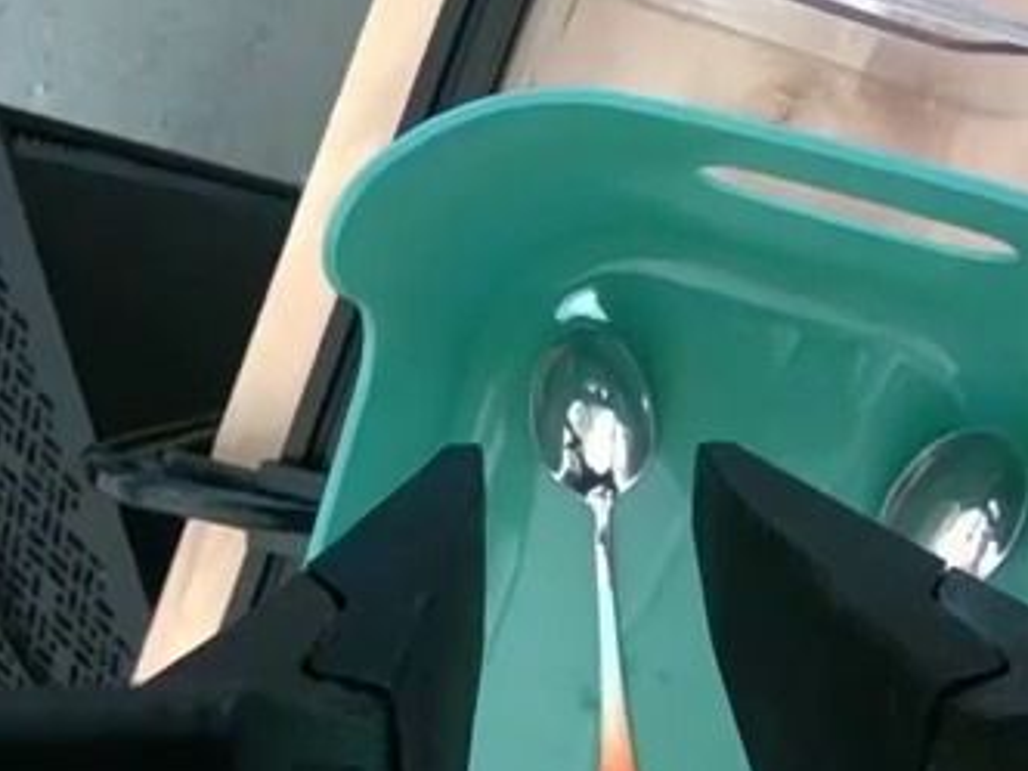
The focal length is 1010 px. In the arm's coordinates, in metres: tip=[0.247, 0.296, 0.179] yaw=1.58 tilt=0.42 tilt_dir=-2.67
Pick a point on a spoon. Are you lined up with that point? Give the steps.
Spoon: at (955, 506)
Where the gripper would land: (659, 399)
Error right in the image ≈ 0.074 m
Error up in the image ≈ -0.025 m
Image right, in the arm's axes = (cos(yaw), sin(yaw)) = (cos(1.58), sin(1.58)) = (-0.009, 1.000)
Image up, in the arm's axes = (-sin(yaw), cos(yaw)) = (-1.000, -0.009)
Move = error right × image right + error up × image up = 0.074 × (-0.009, 1.000) + (-0.025) × (-1.000, -0.009) = (0.024, 0.074) m
Goal = tip + move = (0.247, 0.296) + (0.024, 0.074) = (0.271, 0.370) m
Distance to move = √(0.024² + 0.074²) = 0.078 m
Lined up (within 0.02 m)? 0.078 ≥ 0.02, so no
